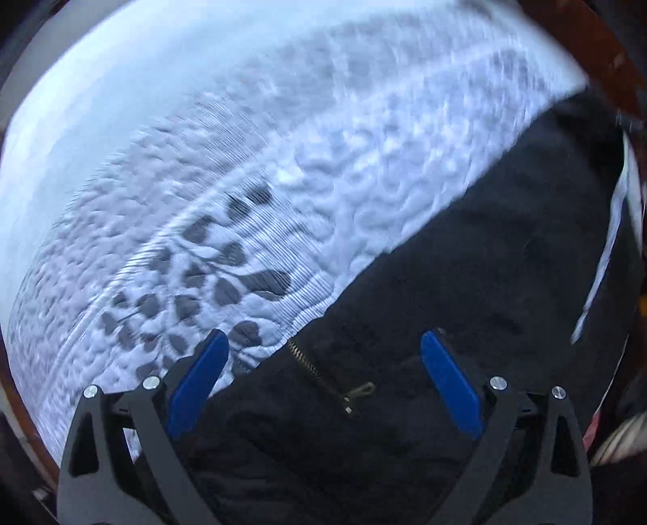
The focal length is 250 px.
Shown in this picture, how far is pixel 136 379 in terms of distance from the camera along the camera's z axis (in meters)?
0.132

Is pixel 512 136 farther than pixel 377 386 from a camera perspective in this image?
Yes

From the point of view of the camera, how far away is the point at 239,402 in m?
0.139

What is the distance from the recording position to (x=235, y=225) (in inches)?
6.23

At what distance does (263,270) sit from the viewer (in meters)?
0.155

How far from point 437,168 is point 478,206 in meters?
0.048

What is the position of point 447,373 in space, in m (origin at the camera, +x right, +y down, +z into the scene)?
(0.050, 0.044, 0.086)

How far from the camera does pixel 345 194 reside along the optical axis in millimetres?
168

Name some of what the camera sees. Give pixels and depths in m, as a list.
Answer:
- brass zipper (319,373): 0.147 m

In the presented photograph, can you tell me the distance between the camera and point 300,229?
161 mm

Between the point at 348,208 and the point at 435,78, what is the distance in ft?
0.671

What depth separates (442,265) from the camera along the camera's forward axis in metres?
0.165

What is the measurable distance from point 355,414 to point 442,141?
23.0 centimetres

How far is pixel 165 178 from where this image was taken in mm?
160

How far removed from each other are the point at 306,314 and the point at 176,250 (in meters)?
0.100

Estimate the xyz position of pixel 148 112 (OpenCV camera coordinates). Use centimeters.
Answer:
(-18.2, -16.0, 17.0)
